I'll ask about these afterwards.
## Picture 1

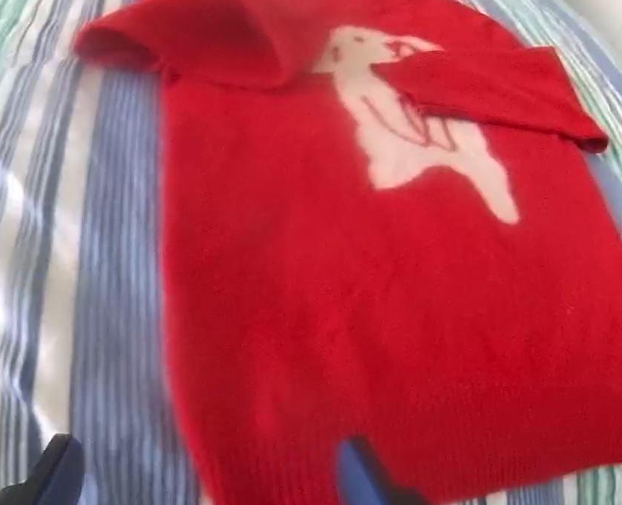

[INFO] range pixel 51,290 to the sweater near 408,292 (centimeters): 17
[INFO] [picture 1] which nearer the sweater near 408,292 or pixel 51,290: pixel 51,290
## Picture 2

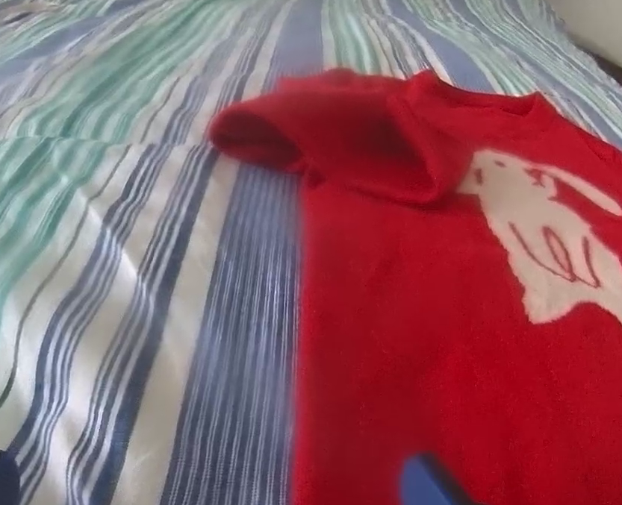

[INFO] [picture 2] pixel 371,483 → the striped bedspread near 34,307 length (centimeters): 15
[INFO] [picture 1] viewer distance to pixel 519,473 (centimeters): 19
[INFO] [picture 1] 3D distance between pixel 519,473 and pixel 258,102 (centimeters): 25
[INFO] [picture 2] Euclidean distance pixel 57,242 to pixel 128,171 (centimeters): 7
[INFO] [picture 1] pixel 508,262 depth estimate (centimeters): 25
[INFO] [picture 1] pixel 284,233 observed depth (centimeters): 22
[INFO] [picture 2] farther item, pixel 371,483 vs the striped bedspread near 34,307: striped bedspread near 34,307
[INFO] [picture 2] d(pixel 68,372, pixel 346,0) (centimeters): 99
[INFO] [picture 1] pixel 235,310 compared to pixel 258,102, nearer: pixel 235,310
